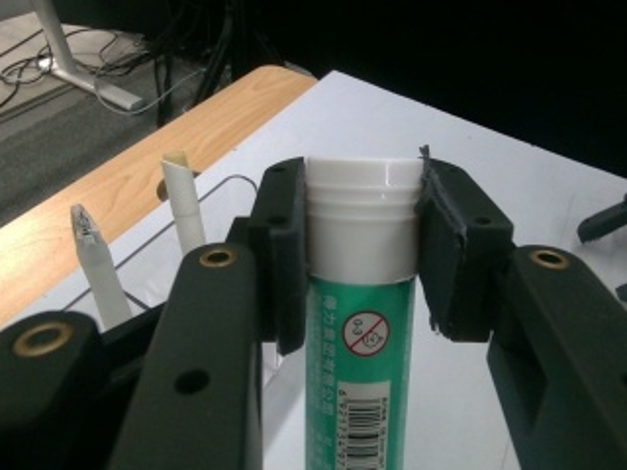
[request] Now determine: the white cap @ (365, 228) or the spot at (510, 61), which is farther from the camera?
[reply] spot at (510, 61)
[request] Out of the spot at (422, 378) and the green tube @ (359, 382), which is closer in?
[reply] green tube @ (359, 382)
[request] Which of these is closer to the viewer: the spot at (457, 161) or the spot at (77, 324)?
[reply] spot at (77, 324)
